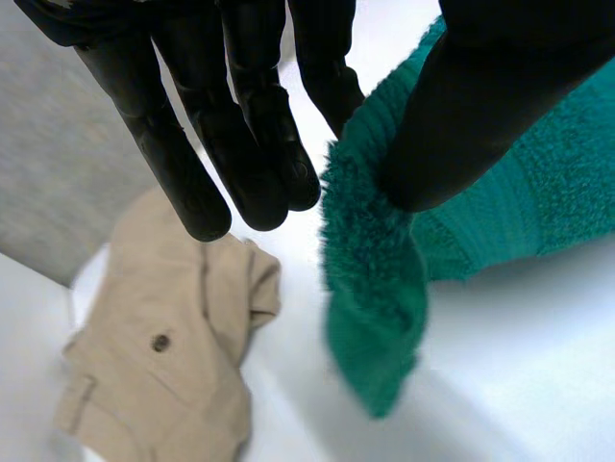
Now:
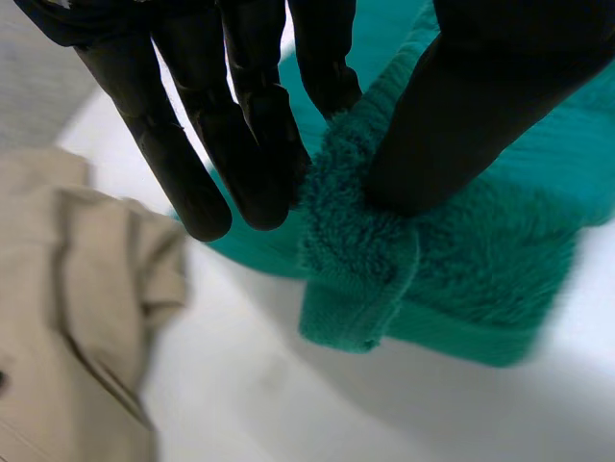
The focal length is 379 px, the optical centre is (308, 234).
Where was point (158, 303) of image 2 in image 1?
[259, 311]
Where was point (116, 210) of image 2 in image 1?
[242, 245]
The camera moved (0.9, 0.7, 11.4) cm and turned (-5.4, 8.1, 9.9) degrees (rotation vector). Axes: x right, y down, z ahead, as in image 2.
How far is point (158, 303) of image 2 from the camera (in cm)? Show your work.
Match in image 1: (259, 311)
Lens distortion: small
Without the rotation = (259, 311) rotated by (5.4, -8.1, -9.9) degrees = (216, 288)
Disparity in x = 216 - 158 = 58 px
Pixels from centre = 216 - 308 = -92 px
Depth = (focal length * move right - pixels from centre * move ahead) / disparity = (379 * 0.9 - (-92) * 11.4) / 58 = (341.1 - (-1048.8)) / 58 = 1389.9 / 58 = 24.0 cm
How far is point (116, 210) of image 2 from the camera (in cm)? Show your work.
Match in image 1: (242, 245)
Lens distortion: small
Without the rotation = (242, 245) rotated by (5.4, -8.1, -9.9) degrees = (185, 225)
Disparity in x = 185 - 116 = 69 px
Pixels from centre = 185 - 308 = -123 px
Depth = (focal length * move right - pixels from centre * move ahead) / disparity = (379 * 0.9 - (-123) * 11.4) / 69 = (341.1 - (-1402.2)) / 69 = 1743.3 / 69 = 25.3 cm
